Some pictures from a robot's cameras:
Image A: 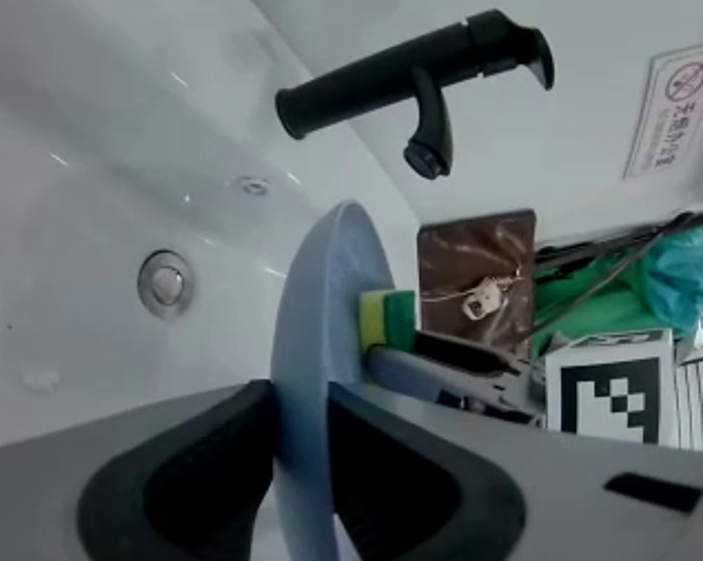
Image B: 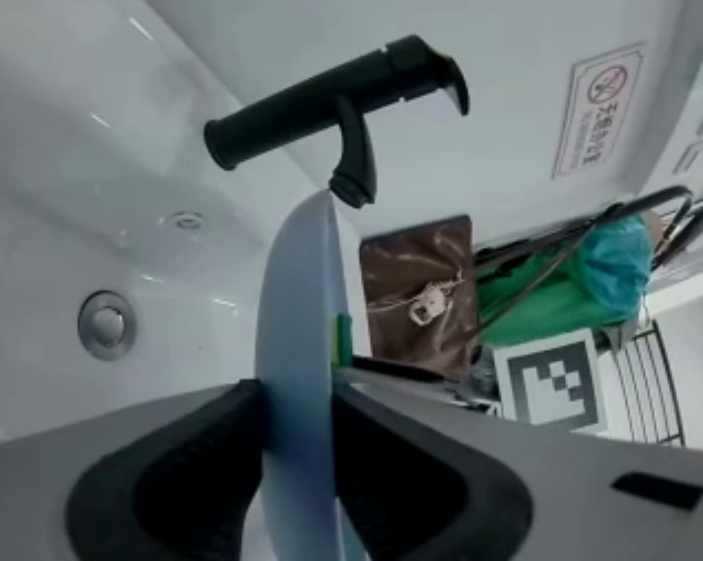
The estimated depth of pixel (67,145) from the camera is 148 mm.
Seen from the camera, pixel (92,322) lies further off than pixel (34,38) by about 134 mm.
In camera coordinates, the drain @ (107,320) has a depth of 248 mm.
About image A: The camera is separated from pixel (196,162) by 223 mm.
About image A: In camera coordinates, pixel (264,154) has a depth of 236 mm.
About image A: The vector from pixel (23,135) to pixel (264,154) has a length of 177 mm.
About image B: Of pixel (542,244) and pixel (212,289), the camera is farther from pixel (542,244).
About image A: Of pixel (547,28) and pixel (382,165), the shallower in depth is pixel (547,28).
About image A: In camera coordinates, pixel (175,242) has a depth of 278 mm.
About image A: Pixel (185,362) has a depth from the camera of 289 mm.
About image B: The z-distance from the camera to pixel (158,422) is 73 mm.
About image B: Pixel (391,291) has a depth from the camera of 634 mm.
